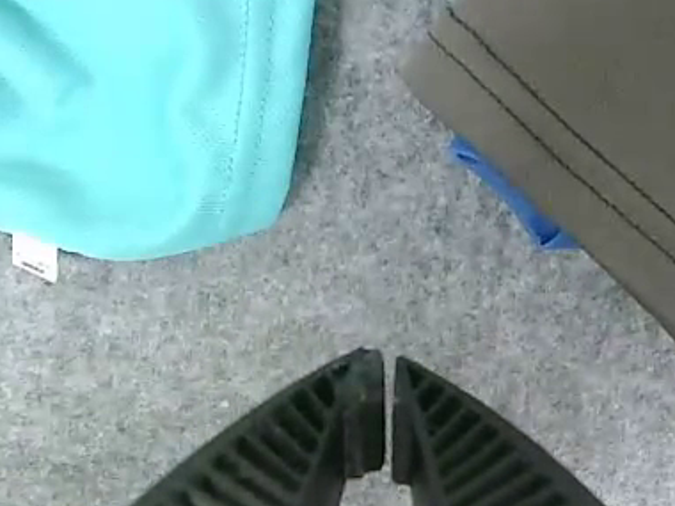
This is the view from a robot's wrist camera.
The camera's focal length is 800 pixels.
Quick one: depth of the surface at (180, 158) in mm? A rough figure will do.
roughly 218 millimeters
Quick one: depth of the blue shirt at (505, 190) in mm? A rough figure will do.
roughly 190 millimeters
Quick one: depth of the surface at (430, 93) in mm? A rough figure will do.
roughly 178 millimeters
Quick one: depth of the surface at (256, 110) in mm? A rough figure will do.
roughly 211 millimeters
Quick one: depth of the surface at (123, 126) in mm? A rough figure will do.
roughly 223 millimeters
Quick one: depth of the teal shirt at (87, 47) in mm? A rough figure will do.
roughly 217 millimeters
